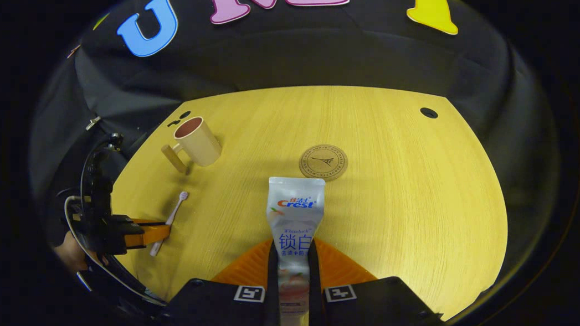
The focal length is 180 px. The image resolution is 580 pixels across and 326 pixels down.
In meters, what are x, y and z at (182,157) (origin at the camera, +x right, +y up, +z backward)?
(-0.298, 0.018, -0.430)

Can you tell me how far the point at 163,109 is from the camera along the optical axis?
683 mm

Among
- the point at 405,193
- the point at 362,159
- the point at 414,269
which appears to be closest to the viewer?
the point at 414,269

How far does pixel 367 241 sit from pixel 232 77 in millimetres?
655

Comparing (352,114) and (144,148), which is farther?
(144,148)

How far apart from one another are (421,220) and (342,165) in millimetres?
187

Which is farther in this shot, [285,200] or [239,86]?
[239,86]

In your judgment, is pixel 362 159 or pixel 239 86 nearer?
pixel 362 159

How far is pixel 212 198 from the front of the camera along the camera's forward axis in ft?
1.068

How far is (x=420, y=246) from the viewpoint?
18.7 centimetres

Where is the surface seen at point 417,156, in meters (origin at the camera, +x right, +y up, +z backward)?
(0.263, 0.015, -0.296)

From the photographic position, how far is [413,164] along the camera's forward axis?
0.288 meters

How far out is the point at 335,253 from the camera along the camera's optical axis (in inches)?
4.28

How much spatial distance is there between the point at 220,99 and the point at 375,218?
69.1cm

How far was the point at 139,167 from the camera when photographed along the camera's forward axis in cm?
46.2

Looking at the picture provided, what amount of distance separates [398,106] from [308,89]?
0.296 meters

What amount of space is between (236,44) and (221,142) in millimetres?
339

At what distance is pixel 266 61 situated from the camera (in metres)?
0.459

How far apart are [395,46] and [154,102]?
0.993m

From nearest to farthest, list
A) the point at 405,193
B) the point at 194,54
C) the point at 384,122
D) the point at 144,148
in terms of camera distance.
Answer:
the point at 405,193 → the point at 384,122 → the point at 194,54 → the point at 144,148

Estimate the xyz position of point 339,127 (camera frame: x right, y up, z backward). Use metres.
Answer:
(0.116, 0.096, -0.399)

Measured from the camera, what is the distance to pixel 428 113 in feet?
1.212

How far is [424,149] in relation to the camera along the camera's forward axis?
0.303 m
